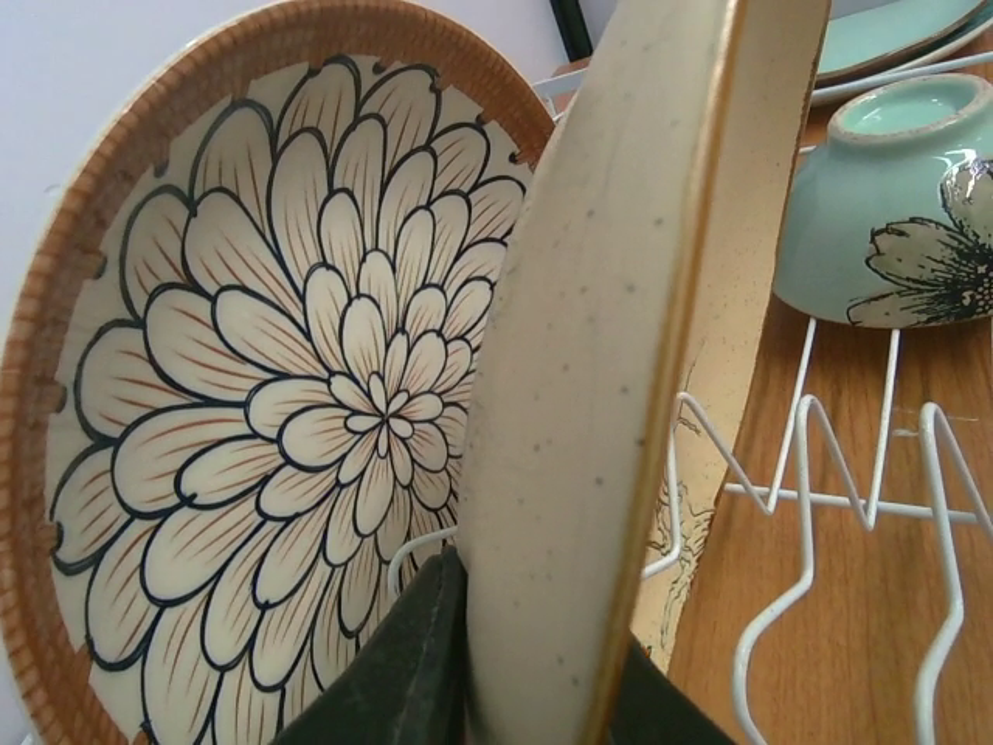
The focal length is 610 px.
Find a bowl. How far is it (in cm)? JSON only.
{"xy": [888, 233], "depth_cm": 22.6}
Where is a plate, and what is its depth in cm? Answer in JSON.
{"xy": [245, 332], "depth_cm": 13.6}
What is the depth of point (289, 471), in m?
0.149
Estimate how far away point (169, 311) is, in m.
0.117
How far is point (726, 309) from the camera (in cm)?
17.3
